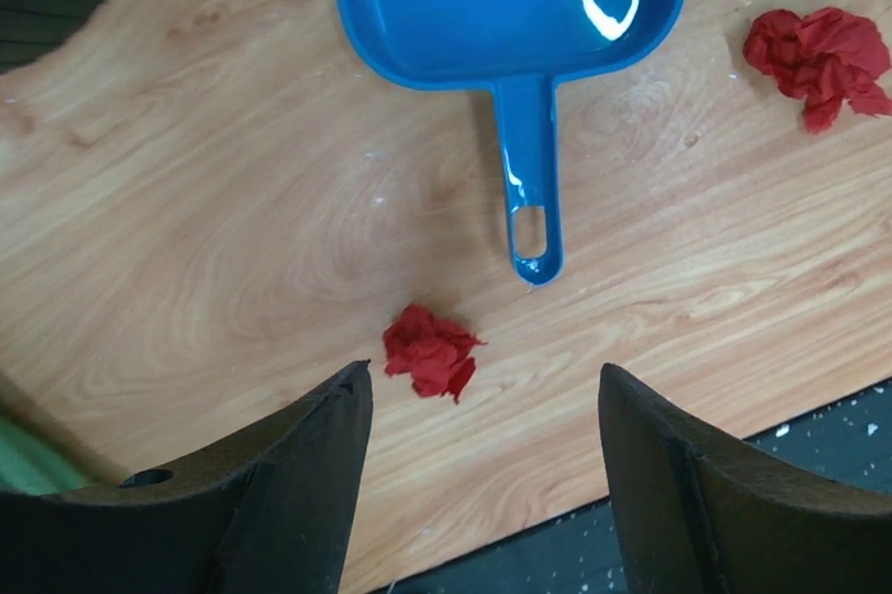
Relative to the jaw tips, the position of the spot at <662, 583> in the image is lower.
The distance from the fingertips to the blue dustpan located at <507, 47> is 5.0 inches.
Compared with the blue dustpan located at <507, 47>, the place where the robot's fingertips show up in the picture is lower.
